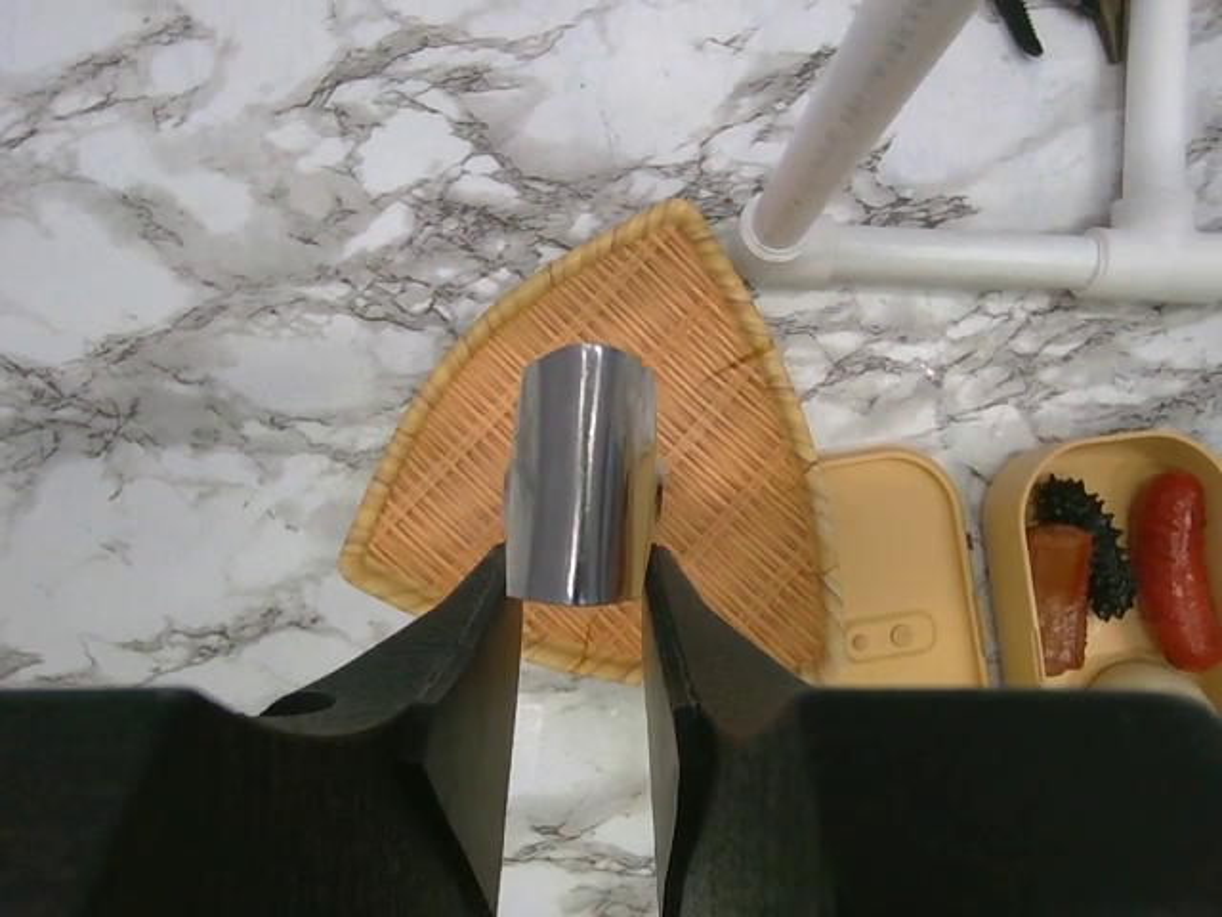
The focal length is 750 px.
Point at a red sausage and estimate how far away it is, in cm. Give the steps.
Position in the image: (1169, 511)
Endpoints: (1161, 475), (1186, 668)
Apparent span = √((1186 - 1161)² + (668 - 475)²) = 195 px
True span ≈ 9.2 cm
Depth = focal length × true span / apparent span = 750 × 9.2 / 195 = 35.4 cm
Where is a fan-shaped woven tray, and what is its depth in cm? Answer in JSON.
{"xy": [655, 291], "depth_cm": 35.8}
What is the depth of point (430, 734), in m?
0.071
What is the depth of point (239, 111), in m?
0.383
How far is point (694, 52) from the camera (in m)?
0.385
